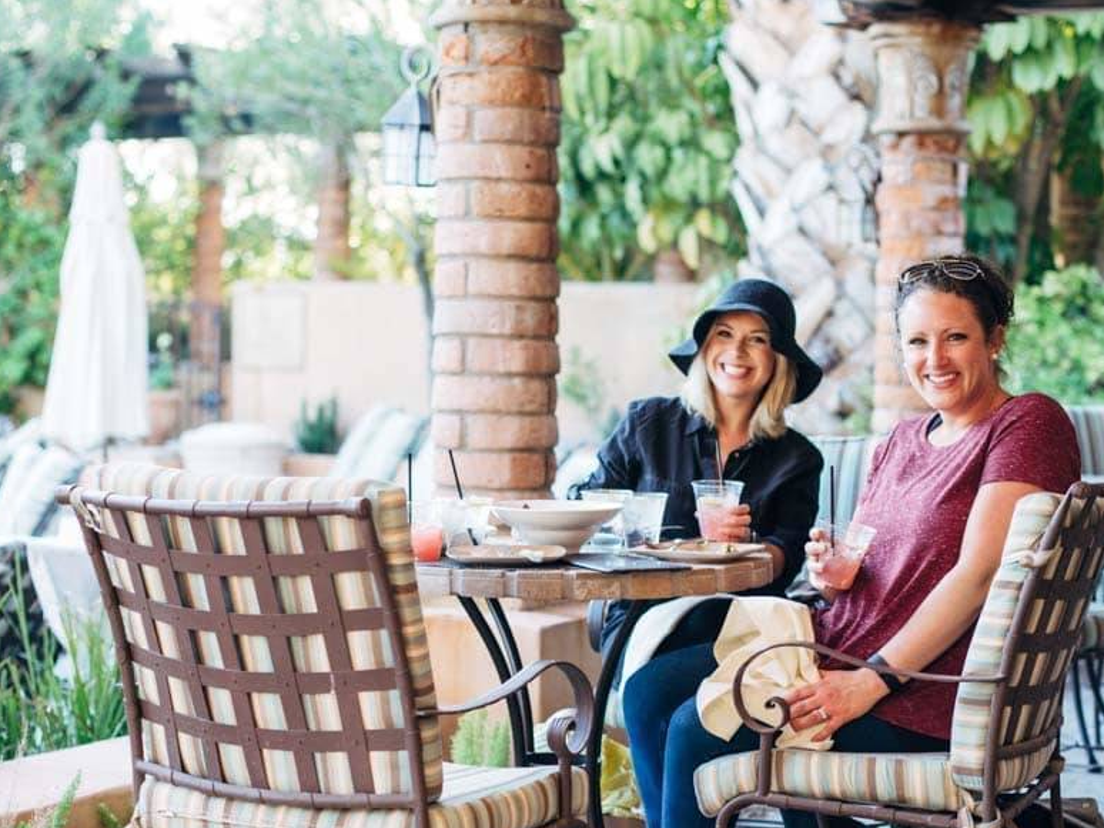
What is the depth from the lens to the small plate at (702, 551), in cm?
392.8
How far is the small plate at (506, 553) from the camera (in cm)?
371.7
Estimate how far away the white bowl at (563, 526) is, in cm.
389.3
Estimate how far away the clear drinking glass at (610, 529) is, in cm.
408.6
